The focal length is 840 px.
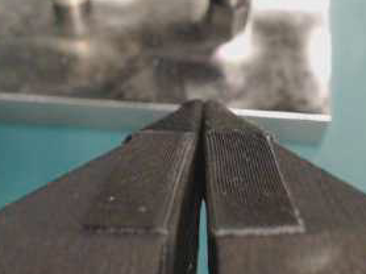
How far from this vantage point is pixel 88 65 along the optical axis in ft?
1.029

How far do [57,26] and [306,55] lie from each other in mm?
96

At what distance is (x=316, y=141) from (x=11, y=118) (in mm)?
117

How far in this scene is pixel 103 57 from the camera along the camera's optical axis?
0.315 meters

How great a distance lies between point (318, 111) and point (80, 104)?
0.087 m

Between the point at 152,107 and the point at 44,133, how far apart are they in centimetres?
4.7

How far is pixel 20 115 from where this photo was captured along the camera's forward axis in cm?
31.9

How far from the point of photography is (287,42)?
320 mm

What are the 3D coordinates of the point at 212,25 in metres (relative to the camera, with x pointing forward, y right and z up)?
(0.322, 0.011, 0.043)

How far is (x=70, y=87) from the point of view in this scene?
1.014 feet

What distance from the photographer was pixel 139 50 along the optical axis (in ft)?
1.039

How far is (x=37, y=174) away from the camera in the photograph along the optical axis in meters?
0.317

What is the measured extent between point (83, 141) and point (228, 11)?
0.074 m

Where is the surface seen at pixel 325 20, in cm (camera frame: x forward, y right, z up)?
(32.5, 5.6, 4.6)

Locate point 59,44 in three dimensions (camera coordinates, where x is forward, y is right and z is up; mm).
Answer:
(317, -46, 35)

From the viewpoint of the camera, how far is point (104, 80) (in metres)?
0.311

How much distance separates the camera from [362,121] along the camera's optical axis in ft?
1.078
